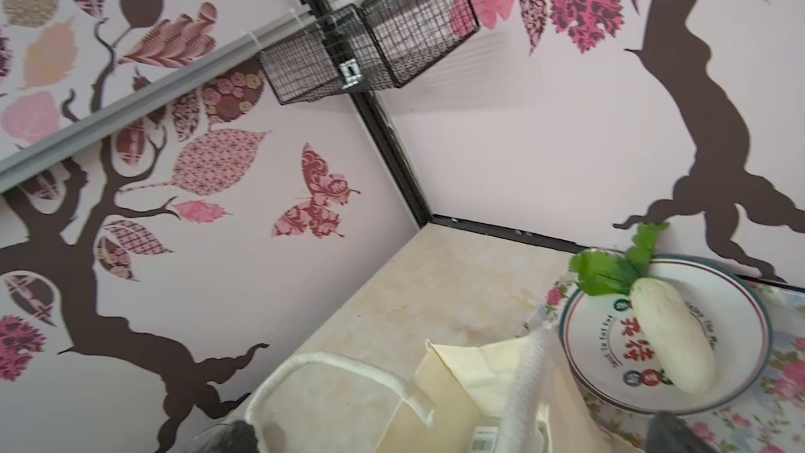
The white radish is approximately 5.0 centimetres in width.
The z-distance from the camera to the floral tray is 32.6 centimetres.
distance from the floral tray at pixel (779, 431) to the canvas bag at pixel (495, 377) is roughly 23.5 centimetres
